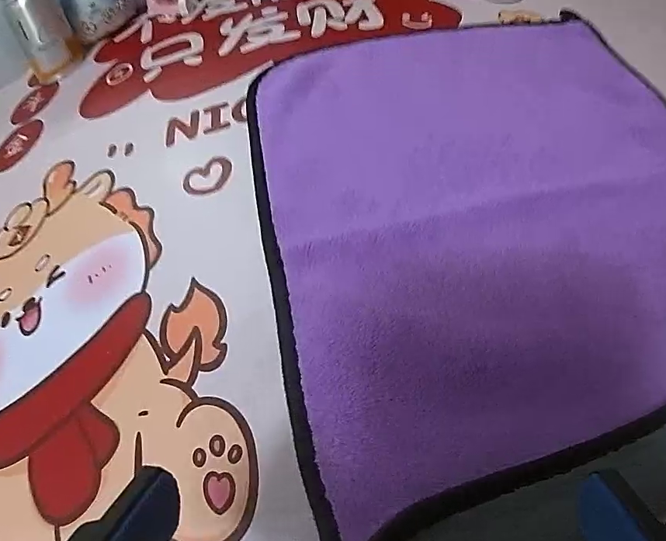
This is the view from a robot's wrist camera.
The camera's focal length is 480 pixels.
I'd like the distance from the camera to the point at (516,15). Answer in inches.
Answer: Roughly 14.1 inches
I'd like the distance from the camera to the point at (102,114). Answer in inches.
Answer: Roughly 13.2 inches
I'd like the distance from the camera to the point at (316,490). Answer in inches.
Answer: Roughly 6.5 inches
